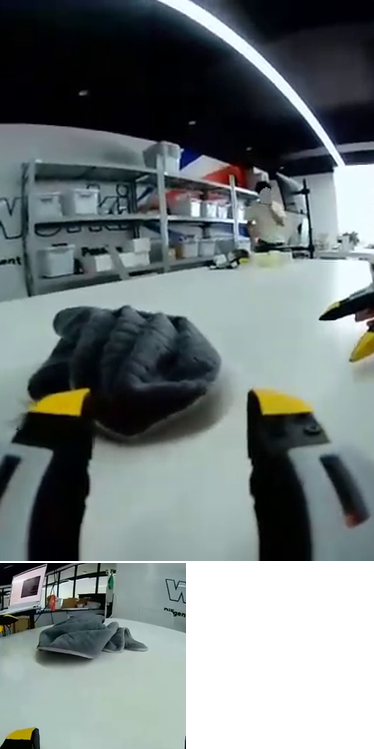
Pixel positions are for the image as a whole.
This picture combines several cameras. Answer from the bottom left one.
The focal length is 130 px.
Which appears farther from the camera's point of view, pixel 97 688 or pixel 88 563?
pixel 88 563

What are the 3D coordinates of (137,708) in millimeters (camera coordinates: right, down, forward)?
(61, 74, 171)

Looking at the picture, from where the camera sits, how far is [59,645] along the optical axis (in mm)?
278

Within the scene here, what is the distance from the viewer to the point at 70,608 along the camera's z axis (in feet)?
9.269

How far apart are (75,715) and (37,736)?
0.077 meters

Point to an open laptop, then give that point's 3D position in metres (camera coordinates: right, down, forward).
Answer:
(27, 587), at (-0.412, -0.421, 0.673)

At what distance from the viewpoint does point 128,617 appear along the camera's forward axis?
2.788 m

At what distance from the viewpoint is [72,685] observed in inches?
8.84

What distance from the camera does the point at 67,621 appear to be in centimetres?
35.6

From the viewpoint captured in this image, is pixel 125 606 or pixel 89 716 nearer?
pixel 89 716

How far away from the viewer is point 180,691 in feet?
0.655

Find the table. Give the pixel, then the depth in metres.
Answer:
(131, 696), 0.197 metres

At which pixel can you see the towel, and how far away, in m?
(86, 638), 0.289 m

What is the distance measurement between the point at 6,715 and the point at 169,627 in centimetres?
178.9

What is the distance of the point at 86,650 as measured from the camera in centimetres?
28.7

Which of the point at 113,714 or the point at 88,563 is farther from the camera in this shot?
the point at 88,563

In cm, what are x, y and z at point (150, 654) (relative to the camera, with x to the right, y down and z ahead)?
(16.7, -0.5, 36.7)

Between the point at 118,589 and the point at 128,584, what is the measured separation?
24.0 cm

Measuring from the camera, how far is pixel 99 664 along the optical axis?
0.304 meters

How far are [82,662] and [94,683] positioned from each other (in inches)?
3.43
